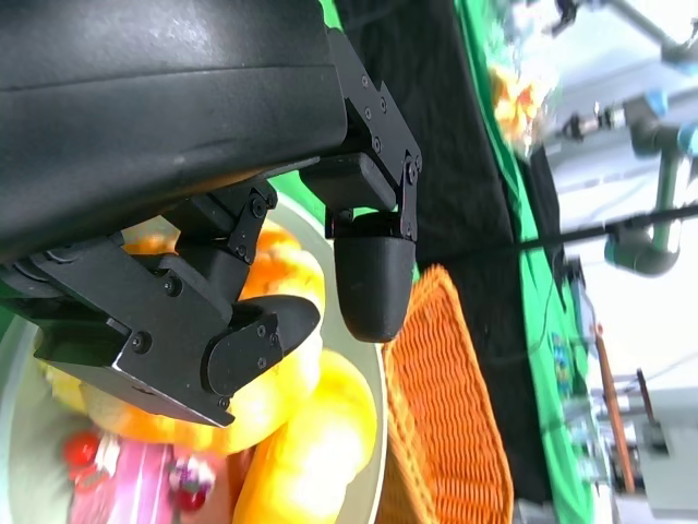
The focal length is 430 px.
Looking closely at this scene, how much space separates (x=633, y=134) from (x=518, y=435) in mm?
916

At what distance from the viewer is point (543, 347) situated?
0.905 metres

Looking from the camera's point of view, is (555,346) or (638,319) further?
(638,319)

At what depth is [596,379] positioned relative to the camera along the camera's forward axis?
1.331 meters

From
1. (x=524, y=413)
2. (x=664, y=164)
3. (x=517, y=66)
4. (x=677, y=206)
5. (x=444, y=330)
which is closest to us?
(x=444, y=330)

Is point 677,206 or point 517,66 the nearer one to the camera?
point 677,206

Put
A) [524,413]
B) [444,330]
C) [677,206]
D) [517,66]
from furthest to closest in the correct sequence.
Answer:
[524,413] > [517,66] > [677,206] > [444,330]

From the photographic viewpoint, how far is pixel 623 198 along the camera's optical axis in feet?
5.528

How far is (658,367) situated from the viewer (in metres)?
1.902

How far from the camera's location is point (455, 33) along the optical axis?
0.750m

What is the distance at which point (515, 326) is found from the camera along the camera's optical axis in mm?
866

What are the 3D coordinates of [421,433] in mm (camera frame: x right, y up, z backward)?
(71, -189, -470)

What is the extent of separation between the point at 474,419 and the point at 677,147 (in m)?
1.120

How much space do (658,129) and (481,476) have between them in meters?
1.175

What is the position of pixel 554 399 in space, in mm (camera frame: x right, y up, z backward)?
(420, -290, -902)

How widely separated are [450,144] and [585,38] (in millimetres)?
1166

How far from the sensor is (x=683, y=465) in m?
1.226

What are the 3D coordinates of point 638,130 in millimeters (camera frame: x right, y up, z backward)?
(804, 376, -1206)

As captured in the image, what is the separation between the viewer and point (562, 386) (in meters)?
0.961

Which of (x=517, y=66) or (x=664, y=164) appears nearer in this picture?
(x=517, y=66)

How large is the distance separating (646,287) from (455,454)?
175.8cm

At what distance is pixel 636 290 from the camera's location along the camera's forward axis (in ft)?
6.009

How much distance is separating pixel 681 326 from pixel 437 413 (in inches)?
73.63
